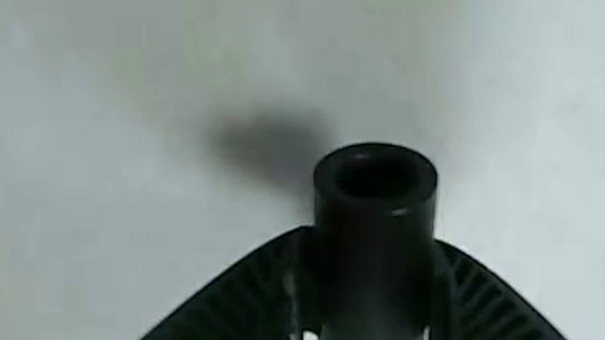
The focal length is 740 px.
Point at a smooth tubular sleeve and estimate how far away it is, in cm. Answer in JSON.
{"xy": [376, 238], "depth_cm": 11.5}
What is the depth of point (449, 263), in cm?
12.3
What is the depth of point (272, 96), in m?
0.13
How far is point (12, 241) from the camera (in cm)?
14.1
